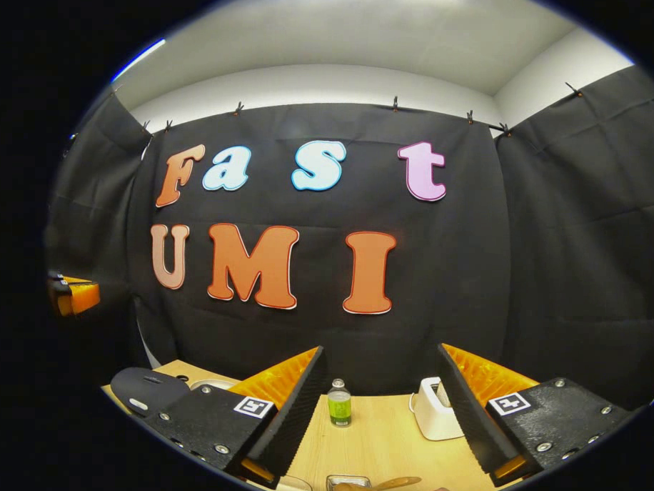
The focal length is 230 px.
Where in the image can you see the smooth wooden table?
(378,442)

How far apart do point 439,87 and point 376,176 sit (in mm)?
1687

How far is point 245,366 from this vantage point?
2.439 ft

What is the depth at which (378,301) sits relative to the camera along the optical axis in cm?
72.1

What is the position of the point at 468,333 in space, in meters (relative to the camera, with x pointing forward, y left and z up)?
(0.663, -0.500, -0.375)

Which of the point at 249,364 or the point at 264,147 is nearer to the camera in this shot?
the point at 249,364

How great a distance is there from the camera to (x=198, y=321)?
2.578ft

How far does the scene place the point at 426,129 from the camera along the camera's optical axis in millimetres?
839

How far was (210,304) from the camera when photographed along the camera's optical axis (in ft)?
2.577

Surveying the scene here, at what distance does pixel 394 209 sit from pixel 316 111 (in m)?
0.643

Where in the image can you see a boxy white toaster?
(436,413)

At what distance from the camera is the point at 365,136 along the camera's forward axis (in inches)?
33.20

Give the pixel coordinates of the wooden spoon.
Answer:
(378, 487)

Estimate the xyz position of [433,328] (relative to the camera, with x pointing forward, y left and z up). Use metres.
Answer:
(0.685, -0.354, -0.332)

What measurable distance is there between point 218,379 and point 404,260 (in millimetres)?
924

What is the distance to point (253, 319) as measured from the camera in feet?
2.502

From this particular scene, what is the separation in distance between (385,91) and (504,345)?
2047 mm

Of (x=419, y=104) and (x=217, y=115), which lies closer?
(x=217, y=115)

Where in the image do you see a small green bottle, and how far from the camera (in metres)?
(339, 404), 0.448 metres

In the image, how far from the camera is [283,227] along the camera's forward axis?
789 millimetres

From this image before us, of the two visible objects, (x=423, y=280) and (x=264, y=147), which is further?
(x=264, y=147)
